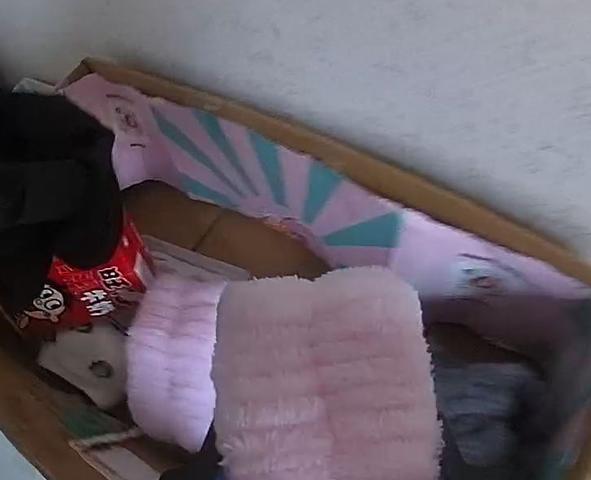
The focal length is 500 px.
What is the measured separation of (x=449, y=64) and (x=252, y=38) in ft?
0.292

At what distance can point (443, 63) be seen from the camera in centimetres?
16.1

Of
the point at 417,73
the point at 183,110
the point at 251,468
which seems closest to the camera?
the point at 251,468

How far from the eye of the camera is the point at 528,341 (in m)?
0.204

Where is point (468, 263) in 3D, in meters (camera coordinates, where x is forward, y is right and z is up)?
(0.193, 0.070, -0.009)

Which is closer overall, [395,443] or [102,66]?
[395,443]

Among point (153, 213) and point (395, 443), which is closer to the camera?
point (395, 443)

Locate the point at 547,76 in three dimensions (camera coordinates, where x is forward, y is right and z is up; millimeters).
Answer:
(139, 79, 54)

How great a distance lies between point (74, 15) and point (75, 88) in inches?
2.07

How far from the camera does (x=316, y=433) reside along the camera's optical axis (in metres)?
0.098

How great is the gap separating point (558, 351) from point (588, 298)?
1.41 inches

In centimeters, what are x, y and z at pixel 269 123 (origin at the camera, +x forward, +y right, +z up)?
(21.3, -1.2, 5.1)

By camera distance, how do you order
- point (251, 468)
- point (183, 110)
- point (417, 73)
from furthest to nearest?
point (183, 110), point (417, 73), point (251, 468)

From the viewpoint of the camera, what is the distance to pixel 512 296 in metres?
0.191

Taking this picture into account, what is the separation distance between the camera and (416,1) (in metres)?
0.146

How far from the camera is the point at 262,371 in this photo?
10.7 cm

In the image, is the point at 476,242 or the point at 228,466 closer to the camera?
the point at 228,466

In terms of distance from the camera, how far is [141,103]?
253mm

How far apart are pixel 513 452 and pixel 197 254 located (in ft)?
0.635

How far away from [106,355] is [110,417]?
3.1 cm

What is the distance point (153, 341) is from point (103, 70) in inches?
6.02

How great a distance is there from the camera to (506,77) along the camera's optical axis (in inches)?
5.87

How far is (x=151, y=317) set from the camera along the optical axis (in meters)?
0.210
